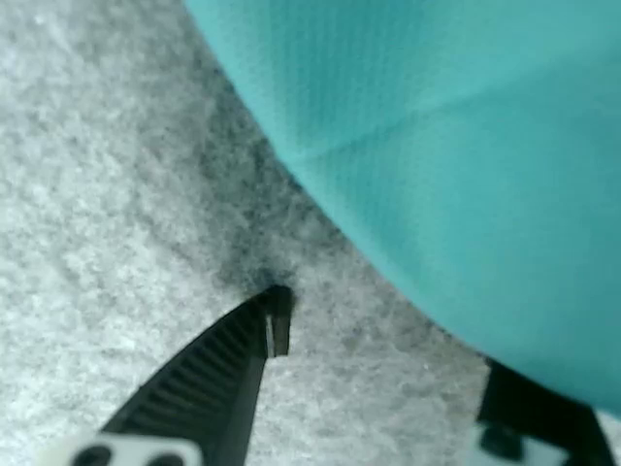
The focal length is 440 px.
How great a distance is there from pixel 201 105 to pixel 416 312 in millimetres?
75

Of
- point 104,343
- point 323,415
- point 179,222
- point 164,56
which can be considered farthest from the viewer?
point 323,415

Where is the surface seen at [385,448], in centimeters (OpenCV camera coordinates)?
(2.8, 7.7, 15.9)

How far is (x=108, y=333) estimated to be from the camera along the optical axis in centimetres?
11.8

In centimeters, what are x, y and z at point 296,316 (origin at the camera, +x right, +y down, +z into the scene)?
(-0.3, 2.2, 11.6)

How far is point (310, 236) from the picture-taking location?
0.331 feet

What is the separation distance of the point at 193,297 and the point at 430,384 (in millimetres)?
78

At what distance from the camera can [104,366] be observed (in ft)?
0.413

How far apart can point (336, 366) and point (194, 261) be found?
55mm

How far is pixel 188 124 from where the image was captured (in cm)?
8.4

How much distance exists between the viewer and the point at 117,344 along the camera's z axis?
0.120 m

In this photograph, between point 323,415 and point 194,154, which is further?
point 323,415

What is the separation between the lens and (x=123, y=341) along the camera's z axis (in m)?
0.120

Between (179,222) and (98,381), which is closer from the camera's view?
(179,222)

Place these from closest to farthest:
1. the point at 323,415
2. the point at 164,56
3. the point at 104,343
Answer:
the point at 164,56, the point at 104,343, the point at 323,415

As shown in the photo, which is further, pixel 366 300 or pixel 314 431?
pixel 314 431

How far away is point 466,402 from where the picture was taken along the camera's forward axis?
0.470ft

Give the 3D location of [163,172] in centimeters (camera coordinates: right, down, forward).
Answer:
(-3.0, -1.3, 9.0)

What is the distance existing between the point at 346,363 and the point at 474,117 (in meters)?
0.078

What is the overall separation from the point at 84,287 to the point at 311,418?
83mm

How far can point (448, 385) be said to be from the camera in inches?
5.42

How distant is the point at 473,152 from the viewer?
8.6 centimetres
